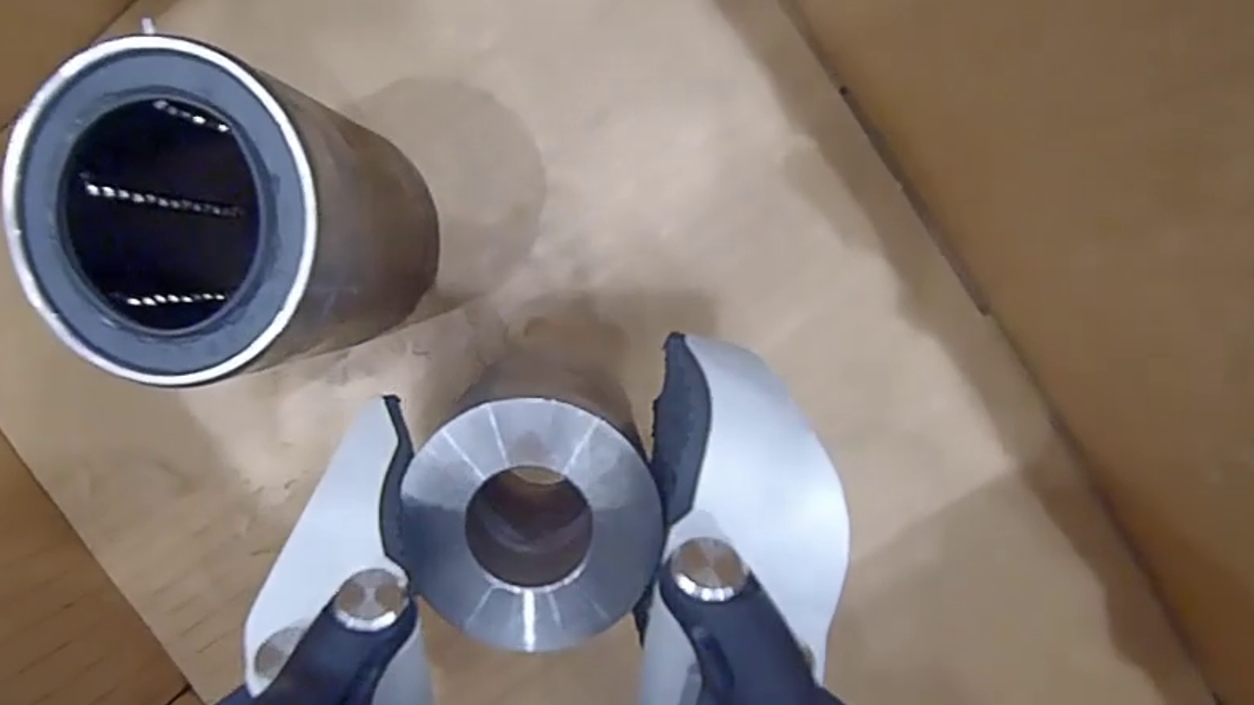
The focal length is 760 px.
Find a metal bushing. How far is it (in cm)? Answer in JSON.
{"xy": [195, 221], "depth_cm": 14.8}
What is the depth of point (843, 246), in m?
0.16
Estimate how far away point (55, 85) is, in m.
0.11
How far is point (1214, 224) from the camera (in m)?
0.08
